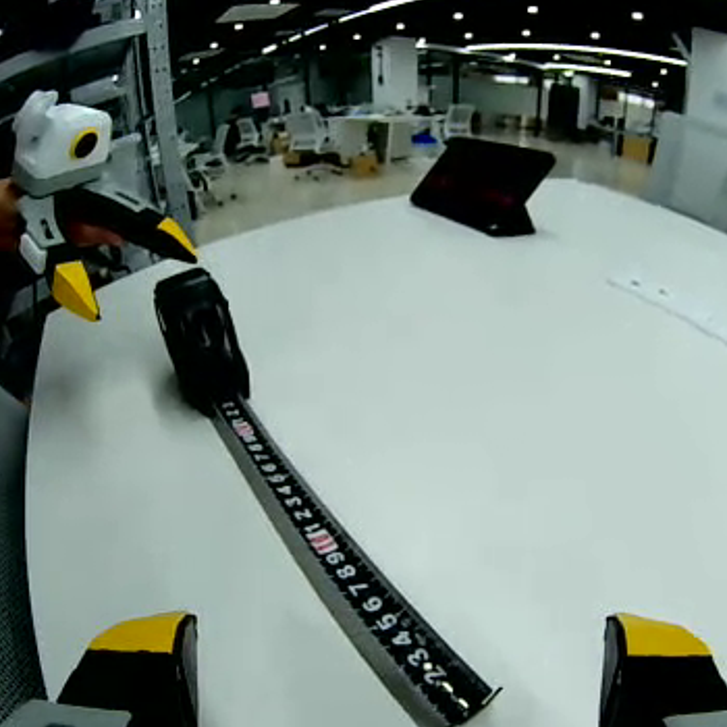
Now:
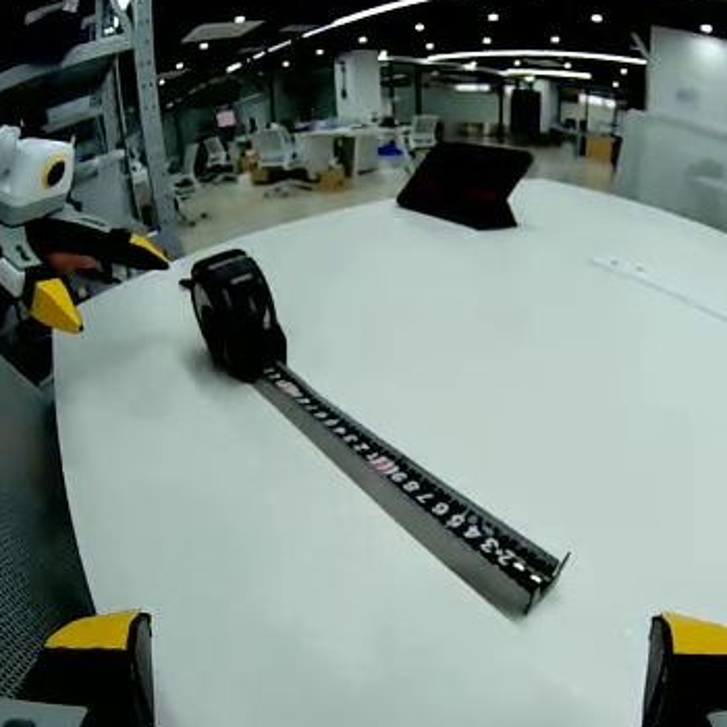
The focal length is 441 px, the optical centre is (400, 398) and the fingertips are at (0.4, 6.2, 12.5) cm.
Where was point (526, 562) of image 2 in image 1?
[456, 683]
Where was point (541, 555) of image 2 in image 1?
[473, 679]
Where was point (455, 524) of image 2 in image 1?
[385, 626]
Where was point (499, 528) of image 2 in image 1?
[433, 639]
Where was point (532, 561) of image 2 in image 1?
[463, 684]
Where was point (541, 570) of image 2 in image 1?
[470, 694]
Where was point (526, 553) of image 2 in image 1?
[457, 673]
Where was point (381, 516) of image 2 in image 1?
[310, 599]
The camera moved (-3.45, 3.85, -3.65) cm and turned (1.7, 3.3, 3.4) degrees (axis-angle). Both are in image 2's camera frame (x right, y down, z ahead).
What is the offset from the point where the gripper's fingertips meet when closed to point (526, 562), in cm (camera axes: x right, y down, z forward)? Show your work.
Same point in image 1: (456, 683)
Lens distortion: too large to triangulate
Depth by eye ≈ 17.3 cm
Right of the camera ≈ 5.4 cm
Down from the camera ≈ 7.0 cm
From the fingertips = (right, down, depth) - fingertips = (5.4, 7.0, 17.3) - (0.4, 6.2, 12.5) = (5.0, 0.8, 4.8) cm
Between the fingers? no
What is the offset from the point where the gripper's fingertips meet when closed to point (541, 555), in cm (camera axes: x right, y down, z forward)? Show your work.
Same point in image 1: (473, 679)
Lens distortion: too large to triangulate
Depth by eye ≈ 17.5 cm
Right of the camera ≈ 6.1 cm
Down from the camera ≈ 6.8 cm
From the fingertips = (right, down, depth) - fingertips = (6.1, 6.8, 17.5) - (0.4, 6.2, 12.5) = (5.7, 0.6, 5.0) cm
Between the fingers? no
